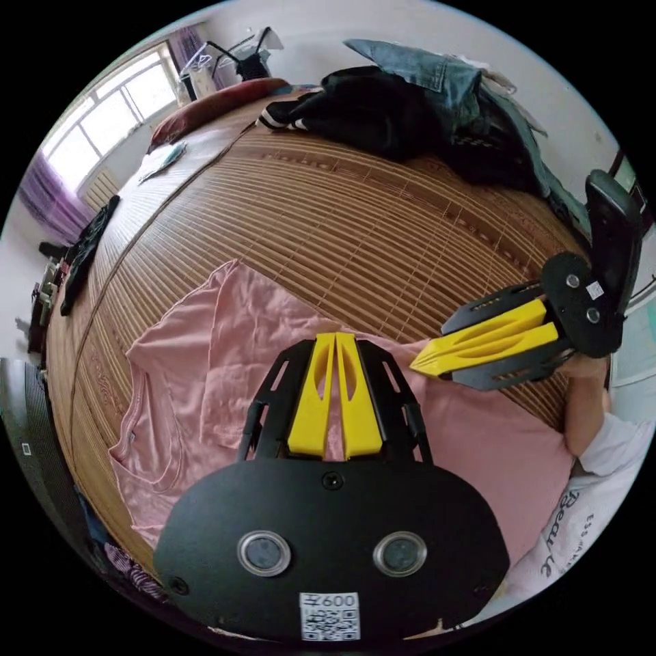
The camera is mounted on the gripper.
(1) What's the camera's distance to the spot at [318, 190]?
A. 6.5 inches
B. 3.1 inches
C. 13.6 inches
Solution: C. 13.6 inches
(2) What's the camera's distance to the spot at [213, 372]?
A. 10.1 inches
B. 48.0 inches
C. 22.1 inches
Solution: A. 10.1 inches
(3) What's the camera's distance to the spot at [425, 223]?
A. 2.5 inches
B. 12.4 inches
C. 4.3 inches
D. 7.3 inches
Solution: B. 12.4 inches
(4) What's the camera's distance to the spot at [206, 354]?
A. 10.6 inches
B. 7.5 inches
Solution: A. 10.6 inches
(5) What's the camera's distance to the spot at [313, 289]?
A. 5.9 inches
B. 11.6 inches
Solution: B. 11.6 inches
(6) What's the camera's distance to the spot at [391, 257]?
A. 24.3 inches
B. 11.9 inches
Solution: B. 11.9 inches
